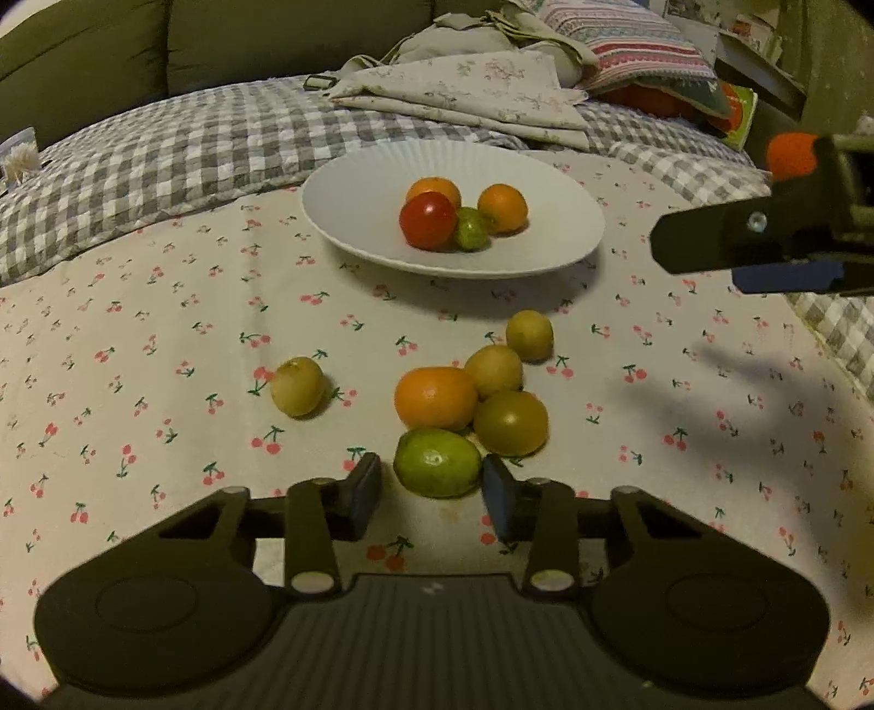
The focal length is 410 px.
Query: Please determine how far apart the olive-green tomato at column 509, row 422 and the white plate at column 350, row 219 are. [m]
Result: About 0.183 metres apart.
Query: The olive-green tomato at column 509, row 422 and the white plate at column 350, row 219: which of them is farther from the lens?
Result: I'd go with the white plate.
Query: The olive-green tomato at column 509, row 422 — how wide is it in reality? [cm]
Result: Around 3.4 centimetres, I'd say.
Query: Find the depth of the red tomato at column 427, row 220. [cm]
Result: It's about 24.6 centimetres away.
